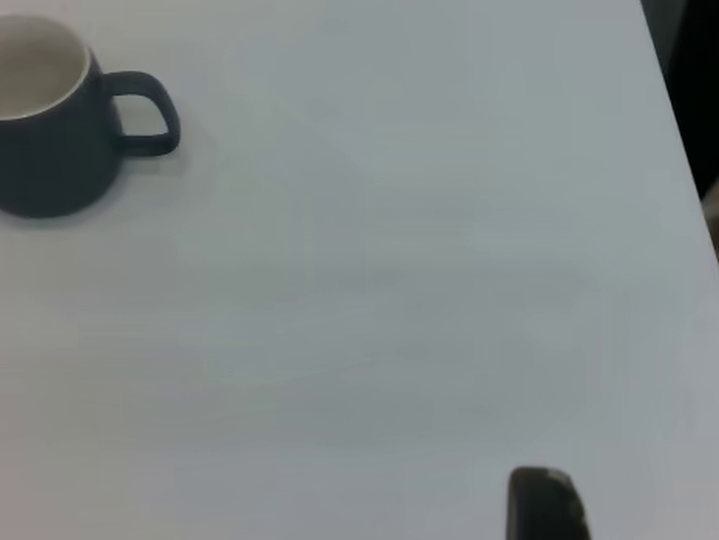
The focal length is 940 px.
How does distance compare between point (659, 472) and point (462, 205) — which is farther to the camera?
point (462, 205)

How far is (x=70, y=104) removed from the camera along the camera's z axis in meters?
0.490

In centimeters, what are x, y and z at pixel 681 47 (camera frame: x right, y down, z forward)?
(32.2, -22.4, 94.6)

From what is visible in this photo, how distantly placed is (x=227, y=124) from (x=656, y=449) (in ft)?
1.062

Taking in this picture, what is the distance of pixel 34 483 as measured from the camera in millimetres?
471

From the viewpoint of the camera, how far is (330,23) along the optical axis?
2.150 ft

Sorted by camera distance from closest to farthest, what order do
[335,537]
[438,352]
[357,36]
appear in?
[335,537]
[438,352]
[357,36]

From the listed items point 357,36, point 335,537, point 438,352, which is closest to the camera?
point 335,537

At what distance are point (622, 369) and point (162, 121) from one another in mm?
320

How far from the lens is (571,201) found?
0.588m

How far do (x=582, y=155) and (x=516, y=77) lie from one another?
7.5cm

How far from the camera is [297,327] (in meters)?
0.528

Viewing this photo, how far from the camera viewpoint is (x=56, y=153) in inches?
19.94

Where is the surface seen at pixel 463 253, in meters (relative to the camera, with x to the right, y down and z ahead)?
(0.062, -0.010, 0.562)

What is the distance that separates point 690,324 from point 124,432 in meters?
0.324

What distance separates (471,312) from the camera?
1.774ft

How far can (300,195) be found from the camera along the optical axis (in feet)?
1.891

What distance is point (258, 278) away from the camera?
21.38 inches

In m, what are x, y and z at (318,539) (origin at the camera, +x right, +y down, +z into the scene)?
(-0.020, 0.134, 0.466)

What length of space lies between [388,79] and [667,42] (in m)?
0.507

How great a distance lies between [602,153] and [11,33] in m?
0.363

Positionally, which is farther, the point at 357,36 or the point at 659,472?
the point at 357,36

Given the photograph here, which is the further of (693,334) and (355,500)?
(693,334)
